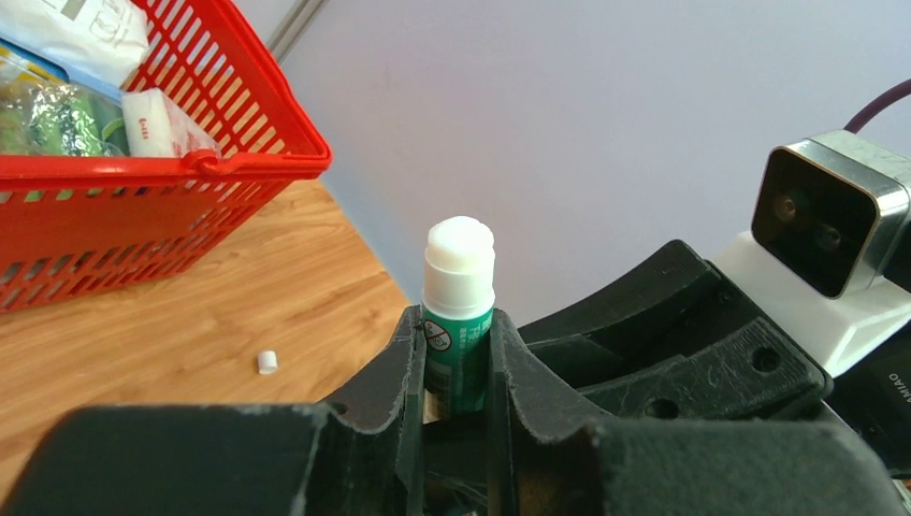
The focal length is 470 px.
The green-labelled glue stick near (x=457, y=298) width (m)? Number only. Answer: 0.018
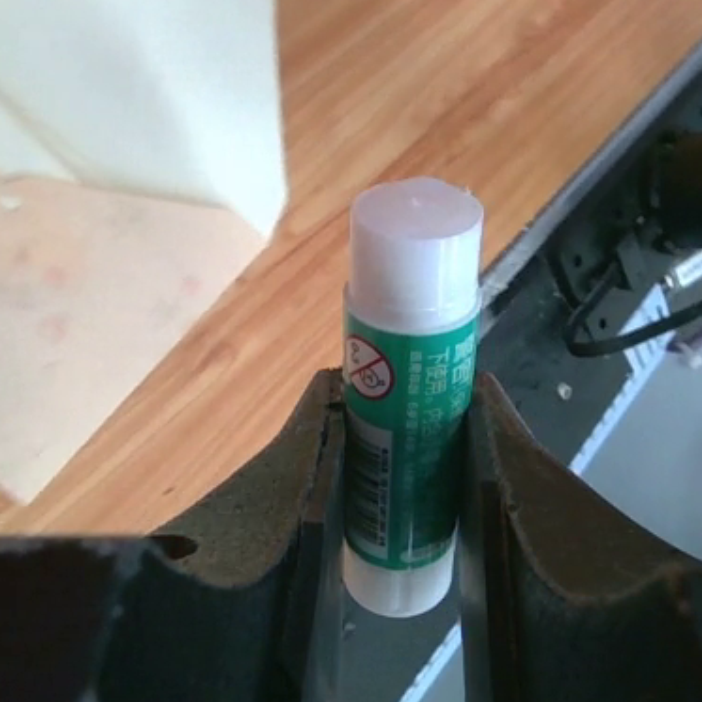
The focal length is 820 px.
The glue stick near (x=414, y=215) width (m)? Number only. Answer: 0.017
